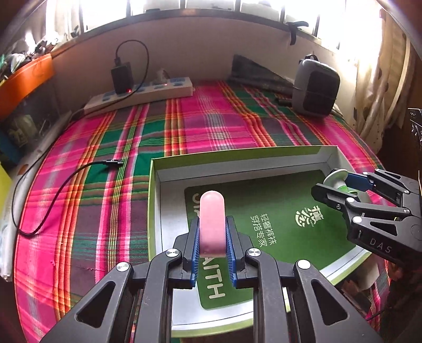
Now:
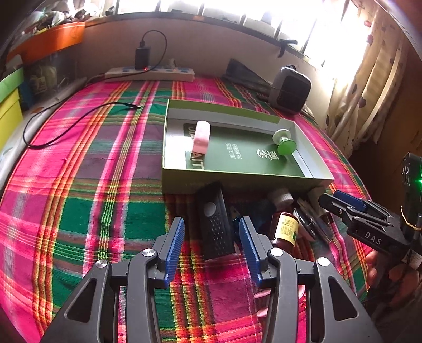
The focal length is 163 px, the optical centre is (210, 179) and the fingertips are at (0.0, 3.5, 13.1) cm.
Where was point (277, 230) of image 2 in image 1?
out of view
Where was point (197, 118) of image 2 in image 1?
[204, 174]
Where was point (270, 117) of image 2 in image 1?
[307, 148]
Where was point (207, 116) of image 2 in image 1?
[217, 168]
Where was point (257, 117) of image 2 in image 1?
[291, 153]
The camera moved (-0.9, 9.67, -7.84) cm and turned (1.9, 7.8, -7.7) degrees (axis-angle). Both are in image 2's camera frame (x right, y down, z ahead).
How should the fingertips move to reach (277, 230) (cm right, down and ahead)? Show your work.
Match in image 1: out of view, so can't triangulate
Depth by eye ≈ 13.0 cm
Right of the camera ≈ 5.9 cm
Down from the camera ≈ 4.5 cm
From the fingertips = (right, down, depth) - fingertips = (5.9, 4.5, 13.0) - (0.0, 3.5, 13.1) = (5.9, 1.0, -0.1) cm
Between the fingers? no
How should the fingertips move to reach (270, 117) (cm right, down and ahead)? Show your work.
Match in image 1: (307, 148)
Lens distortion: too large to triangulate
Depth by eye ≈ 26.8 cm
Right of the camera ≈ 10.9 cm
Down from the camera ≈ -11.3 cm
From the fingertips = (right, down, depth) - fingertips = (10.9, -11.3, 26.8) - (0.0, 3.5, 13.1) = (10.9, -14.8, 13.7) cm
Between the fingers? no
